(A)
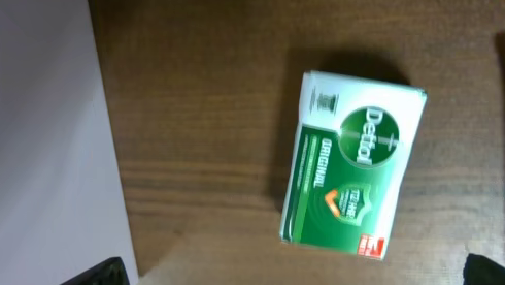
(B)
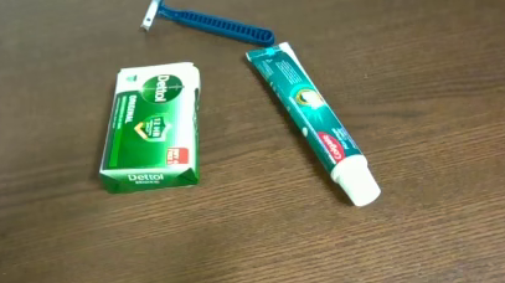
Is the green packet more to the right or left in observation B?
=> left
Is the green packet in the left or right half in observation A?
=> right
